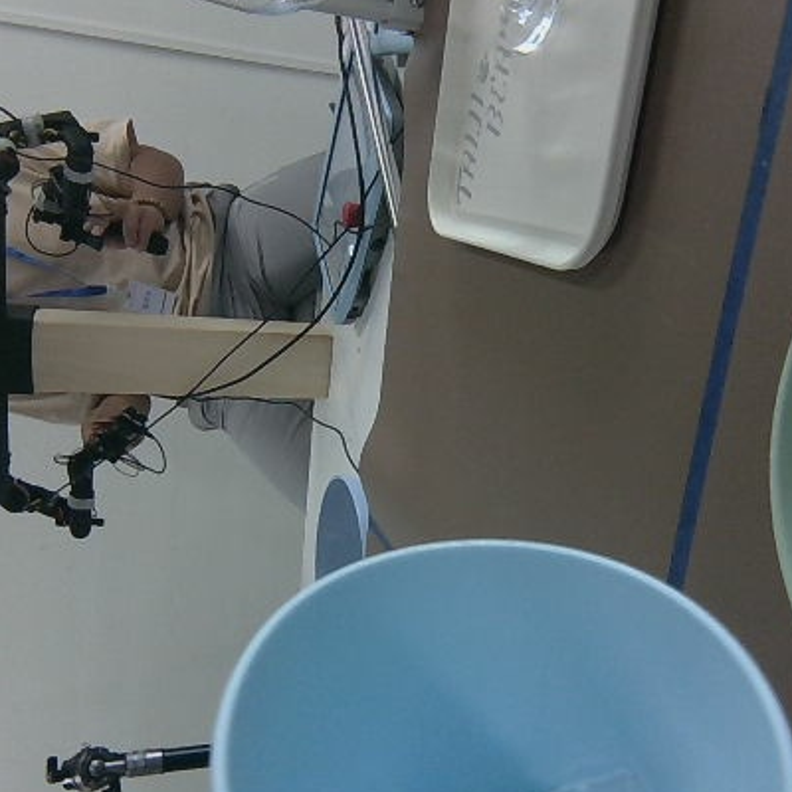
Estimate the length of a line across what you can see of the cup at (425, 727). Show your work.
Real size ≈ 9.7 cm
Endpoints: (216, 727), (787, 727)
Size in pixels = 787 - 216 = 571 px
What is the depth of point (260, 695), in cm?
17.4
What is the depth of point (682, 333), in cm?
34.5
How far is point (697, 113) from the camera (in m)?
0.338
